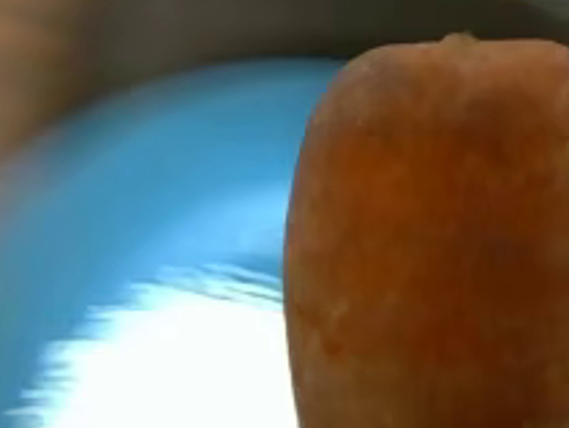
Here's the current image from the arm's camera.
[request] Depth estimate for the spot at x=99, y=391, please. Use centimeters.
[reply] Approximately 25.3 centimeters.
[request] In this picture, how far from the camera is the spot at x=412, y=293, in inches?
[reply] Around 2.7 inches.
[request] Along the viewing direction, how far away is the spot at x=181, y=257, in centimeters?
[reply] Roughly 25.9 centimeters.
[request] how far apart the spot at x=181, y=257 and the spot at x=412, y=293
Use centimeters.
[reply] They're about 19.3 centimeters apart.
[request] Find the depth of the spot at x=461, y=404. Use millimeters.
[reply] Looks like 68 millimeters.
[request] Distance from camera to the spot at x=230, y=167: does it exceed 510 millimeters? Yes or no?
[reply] no
